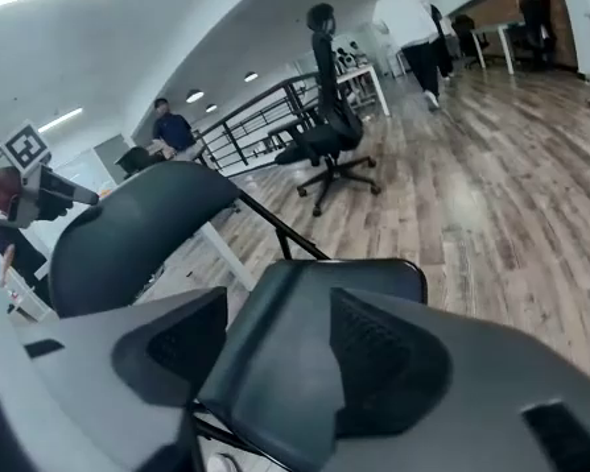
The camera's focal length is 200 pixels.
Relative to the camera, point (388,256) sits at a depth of 92 cm.
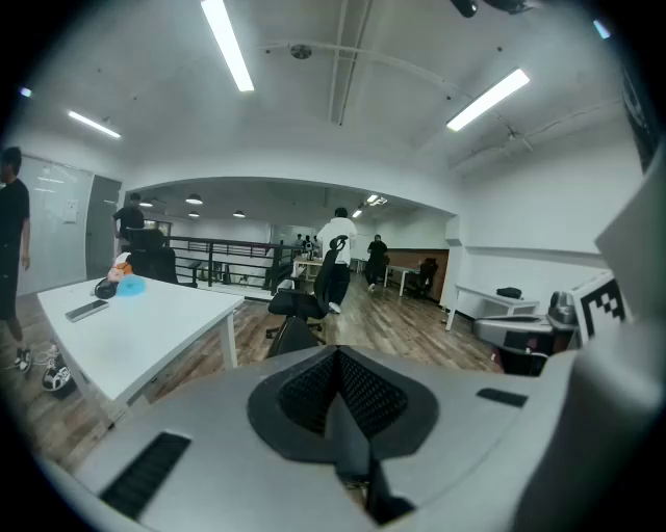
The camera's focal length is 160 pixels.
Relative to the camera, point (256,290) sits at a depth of 310 cm.
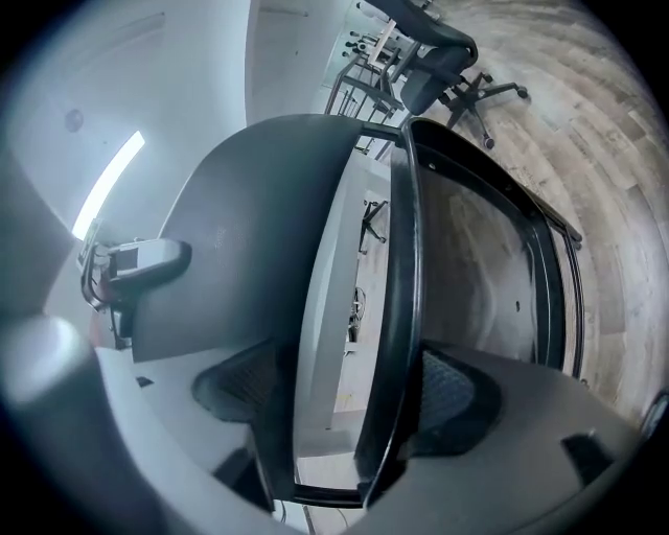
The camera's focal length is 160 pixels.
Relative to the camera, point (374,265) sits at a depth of 172 cm.
